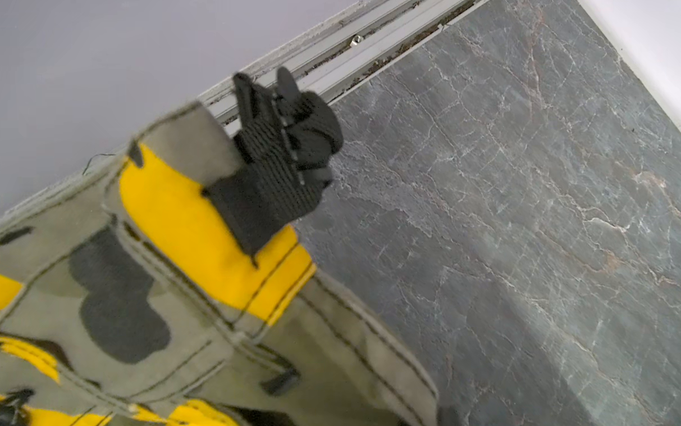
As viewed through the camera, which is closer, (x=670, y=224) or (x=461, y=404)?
(x=461, y=404)

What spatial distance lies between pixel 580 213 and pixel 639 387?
128 mm

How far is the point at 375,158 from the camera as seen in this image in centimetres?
26.5

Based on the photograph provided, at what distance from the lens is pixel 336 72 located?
295 mm

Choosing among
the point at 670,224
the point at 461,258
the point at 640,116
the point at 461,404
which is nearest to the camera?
the point at 461,404

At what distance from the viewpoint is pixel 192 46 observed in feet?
0.872

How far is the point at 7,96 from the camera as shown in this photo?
224 millimetres

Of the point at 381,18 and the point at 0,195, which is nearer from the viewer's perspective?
the point at 0,195

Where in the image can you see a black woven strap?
(283, 149)

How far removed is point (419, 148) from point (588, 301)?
0.546 feet

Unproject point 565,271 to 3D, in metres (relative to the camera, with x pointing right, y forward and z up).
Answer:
(0.169, 0.256, -0.041)

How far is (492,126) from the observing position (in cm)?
28.0

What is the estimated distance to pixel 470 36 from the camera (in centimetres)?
29.8

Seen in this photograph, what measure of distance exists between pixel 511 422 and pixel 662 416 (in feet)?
0.415

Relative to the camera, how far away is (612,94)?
11.86 inches

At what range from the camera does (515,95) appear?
0.949ft

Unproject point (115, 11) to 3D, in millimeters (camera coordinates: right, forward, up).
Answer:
(-108, 219, 94)

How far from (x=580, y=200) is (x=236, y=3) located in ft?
0.912

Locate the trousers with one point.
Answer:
(108,353)
